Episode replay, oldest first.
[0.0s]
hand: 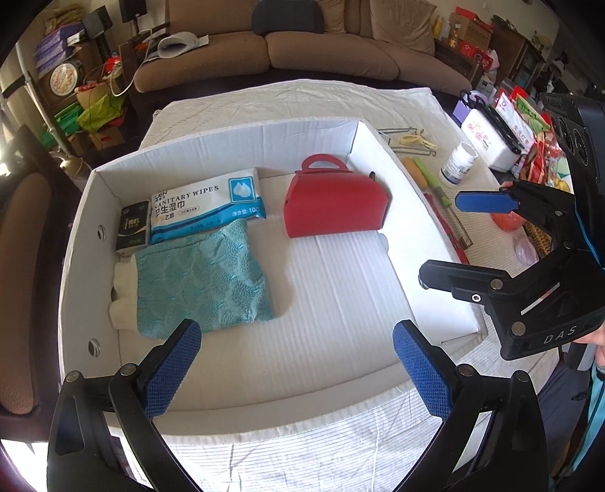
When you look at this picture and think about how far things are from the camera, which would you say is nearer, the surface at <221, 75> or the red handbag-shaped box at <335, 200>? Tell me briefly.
Going with the red handbag-shaped box at <335, 200>.

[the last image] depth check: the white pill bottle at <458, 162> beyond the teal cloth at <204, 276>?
yep

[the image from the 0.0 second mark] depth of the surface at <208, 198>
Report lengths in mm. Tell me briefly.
About 286 millimeters from the camera.

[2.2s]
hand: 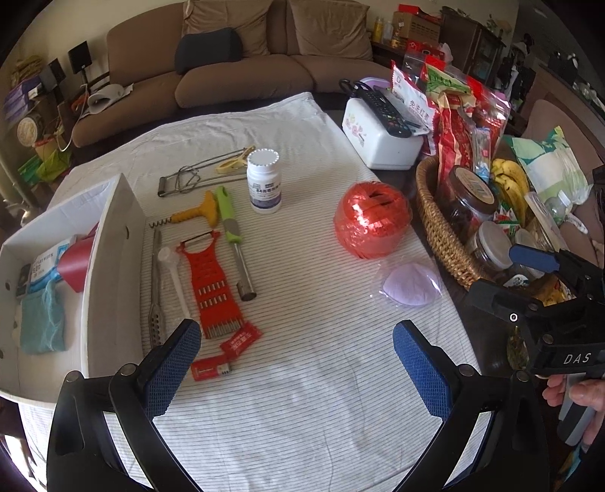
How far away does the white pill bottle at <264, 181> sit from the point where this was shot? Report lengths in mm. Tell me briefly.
Around 297 millimeters.

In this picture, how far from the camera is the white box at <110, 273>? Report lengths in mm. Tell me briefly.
Roughly 200 millimeters.

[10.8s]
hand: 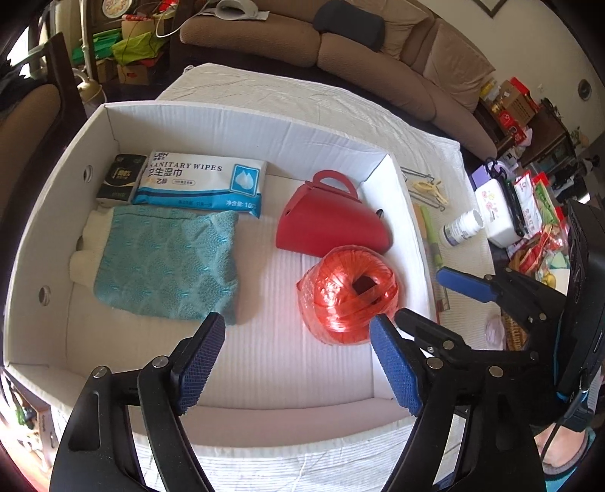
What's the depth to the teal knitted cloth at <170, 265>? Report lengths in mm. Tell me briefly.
224 millimeters or so.

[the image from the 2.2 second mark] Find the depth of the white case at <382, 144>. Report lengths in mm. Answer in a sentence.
The white case at <382, 144> sits about 370 millimeters away.

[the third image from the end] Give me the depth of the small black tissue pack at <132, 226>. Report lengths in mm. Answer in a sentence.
The camera is 260 millimeters from the small black tissue pack at <132, 226>.

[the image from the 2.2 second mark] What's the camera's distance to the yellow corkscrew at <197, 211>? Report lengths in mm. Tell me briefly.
About 338 millimeters.

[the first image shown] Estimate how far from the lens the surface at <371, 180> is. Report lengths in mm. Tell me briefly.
262 millimeters or so.

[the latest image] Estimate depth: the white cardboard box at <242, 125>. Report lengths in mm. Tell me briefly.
Depth: 240 millimeters.

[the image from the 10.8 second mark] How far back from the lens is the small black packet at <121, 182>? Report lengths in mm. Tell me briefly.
About 218 millimeters from the camera.

